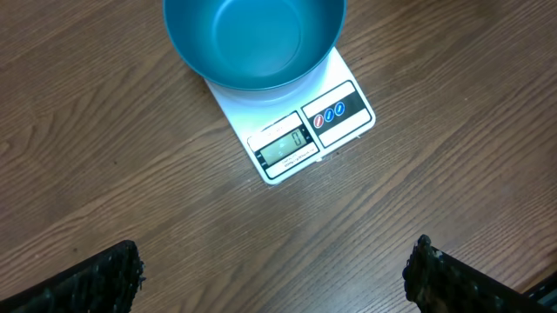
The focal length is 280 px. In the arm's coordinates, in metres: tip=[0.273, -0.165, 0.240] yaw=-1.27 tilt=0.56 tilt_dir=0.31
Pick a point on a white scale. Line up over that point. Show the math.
White scale: at (297, 120)
Going straight down, the gripper lands at: (279, 206)
Offset right in the image ≈ 0.020 m
Offset up in the image ≈ 0.101 m
Image right, in the arm's axes = (cos(yaw), sin(yaw)) = (cos(-1.27), sin(-1.27)) = (0.296, -0.955)
Image up, in the arm's axes = (-sin(yaw), cos(yaw)) = (0.955, 0.296)
Move = offset right × image right + offset up × image up = 0.020 × (0.296, -0.955) + 0.101 × (0.955, 0.296) = (0.102, 0.011) m
Target = tip + move = (0.273, -0.165) + (0.102, 0.011) = (0.375, -0.154) m
Length of the move = √(0.102² + 0.011²) = 0.103 m
Lined up before the move (within 0.02 m)? 0.103 ≥ 0.02, so no
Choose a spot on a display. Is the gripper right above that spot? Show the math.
Display: at (292, 142)
Going straight down, the gripper lands at: (279, 206)
Offset right in the image ≈ 0.014 m
Offset up in the image ≈ 0.075 m
Image right, in the arm's axes = (cos(yaw), sin(yaw)) = (cos(-1.27), sin(-1.27)) = (0.296, -0.955)
Image up, in the arm's axes = (-sin(yaw), cos(yaw)) = (0.955, 0.296)
Move = offset right × image right + offset up × image up = 0.014 × (0.296, -0.955) + 0.075 × (0.955, 0.296) = (0.076, 0.009) m
Target = tip + move = (0.273, -0.165) + (0.076, 0.009) = (0.349, -0.156) m
Length of the move = √(0.076² + 0.009²) = 0.077 m
Lined up (within 0.02 m)? 0.077 ≥ 0.02, so no
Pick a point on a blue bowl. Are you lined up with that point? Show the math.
Blue bowl: at (252, 43)
Going straight down, the gripper lands at: (279, 206)
Offset right in the image ≈ -0.032 m
Offset up in the image ≈ 0.186 m
Image right, in the arm's axes = (cos(yaw), sin(yaw)) = (cos(-1.27), sin(-1.27)) = (0.296, -0.955)
Image up, in the arm's axes = (-sin(yaw), cos(yaw)) = (0.955, 0.296)
Move = offset right × image right + offset up × image up = -0.032 × (0.296, -0.955) + 0.186 × (0.955, 0.296) = (0.168, 0.086) m
Target = tip + move = (0.273, -0.165) + (0.168, 0.086) = (0.441, -0.079) m
Length of the move = √(0.168² + 0.086²) = 0.189 m
Lined up (within 0.02 m)? 0.189 ≥ 0.02, so no
